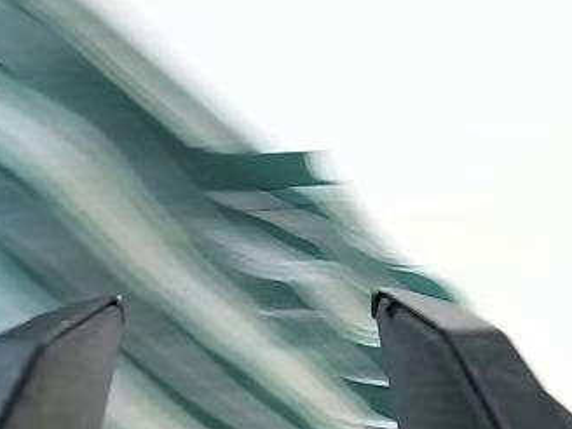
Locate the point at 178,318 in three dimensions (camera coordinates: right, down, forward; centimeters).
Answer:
(-3.7, 3.6, 17.8)

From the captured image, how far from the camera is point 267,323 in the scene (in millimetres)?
193

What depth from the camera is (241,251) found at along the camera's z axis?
19.7 cm

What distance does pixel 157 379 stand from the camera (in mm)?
169

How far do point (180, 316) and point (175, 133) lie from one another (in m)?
0.067

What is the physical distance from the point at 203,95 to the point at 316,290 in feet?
0.289

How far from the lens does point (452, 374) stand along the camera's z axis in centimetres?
6.9

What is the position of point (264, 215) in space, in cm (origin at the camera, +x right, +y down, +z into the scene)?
(-0.9, 0.1, 20.5)

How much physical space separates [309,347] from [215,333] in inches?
1.49

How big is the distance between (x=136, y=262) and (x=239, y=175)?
0.175ft

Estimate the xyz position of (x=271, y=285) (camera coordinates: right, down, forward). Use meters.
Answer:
(-0.006, 0.027, 0.198)

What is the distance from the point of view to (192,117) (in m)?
0.202

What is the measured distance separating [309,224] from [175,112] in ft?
0.222

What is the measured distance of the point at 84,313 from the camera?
88mm

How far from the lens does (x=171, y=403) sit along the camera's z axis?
16.9cm

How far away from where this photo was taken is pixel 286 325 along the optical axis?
7.73 inches

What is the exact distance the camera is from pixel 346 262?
216 millimetres
